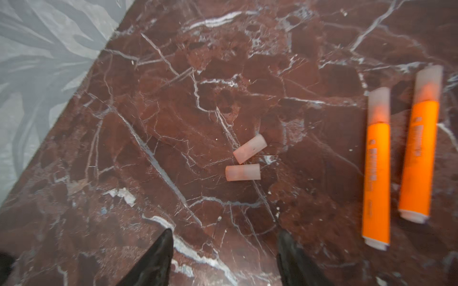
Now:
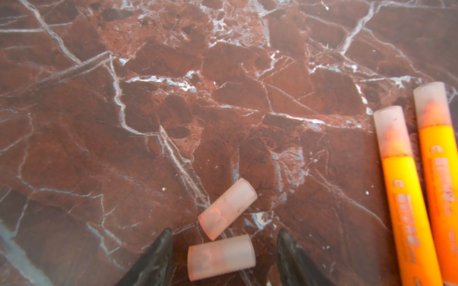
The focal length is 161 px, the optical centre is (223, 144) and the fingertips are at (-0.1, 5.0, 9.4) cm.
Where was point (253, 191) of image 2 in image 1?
[265, 141]
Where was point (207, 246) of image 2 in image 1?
[236, 166]
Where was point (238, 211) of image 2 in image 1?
[254, 150]
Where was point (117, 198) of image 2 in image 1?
[194, 142]
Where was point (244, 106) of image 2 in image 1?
[266, 94]
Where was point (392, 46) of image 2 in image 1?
[407, 37]
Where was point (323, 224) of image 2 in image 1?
[311, 166]
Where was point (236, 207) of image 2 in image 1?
[253, 147]
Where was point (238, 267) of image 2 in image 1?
[251, 178]
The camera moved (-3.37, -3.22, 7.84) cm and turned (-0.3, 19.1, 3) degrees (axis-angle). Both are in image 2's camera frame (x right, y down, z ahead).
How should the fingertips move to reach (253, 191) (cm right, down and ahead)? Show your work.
Same point in image 1: (265, 141)
Lens distortion: small
Without the rotation = (265, 141) rotated by (0.3, -19.1, -3) degrees = (210, 140)
Shift in y = 140 - 191 = -51 px
Pixels from centre = 140 - 144 = -4 px
Depth = (focal length * move down - pixels from centre * move ahead) / shift = (161 * (-3.22) - (-4) * 7.84) / (-51) = (-518.42 - (-31.36)) / (-51) = -487.06 / (-51) = 9.6 cm
Right of the camera = (x - centre x) * depth / focal length = (253 - 223) * 9.6 / 161 = 1.8 cm
Down from the camera = (y - centre y) * depth / focal length = (191 - 144) * 9.6 / 161 = 2.8 cm
Offset = (right, down, depth) - fingertips = (1.8, 2.8, 9.6) - (-0.1, 5.0, 9.4) = (1.9, -2.2, 0.2) cm
Between the fingers? no
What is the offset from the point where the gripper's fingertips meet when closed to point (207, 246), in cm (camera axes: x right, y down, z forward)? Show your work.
Same point in image 1: (236, 166)
Lens distortion: small
Without the rotation = (236, 166) rotated by (0.3, -19.1, -3) degrees = (183, 166)
Shift in y = 166 - 246 = -80 px
Pixels from centre = 166 - 144 = 22 px
Depth = (focal length * move down - pixels from centre * move ahead) / shift = (161 * (-3.22) - 22 * 7.84) / (-80) = (-518.42 - 172.48) / (-80) = -690.9 / (-80) = 8.6 cm
Right of the camera ~ -0.8 cm
Down from the camera ~ 5.1 cm
Offset = (right, down, depth) - fingertips = (-0.8, 5.1, 8.6) - (-0.1, 5.0, 9.4) = (-0.7, 0.1, -0.8) cm
Between the fingers? yes
